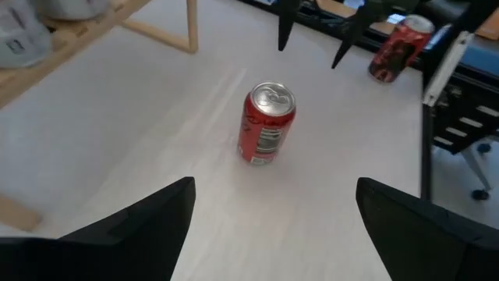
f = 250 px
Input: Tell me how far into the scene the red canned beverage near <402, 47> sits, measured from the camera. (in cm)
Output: About 46.8 cm.
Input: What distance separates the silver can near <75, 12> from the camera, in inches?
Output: About 9.3 in.
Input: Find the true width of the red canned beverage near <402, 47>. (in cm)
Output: About 6.1 cm.
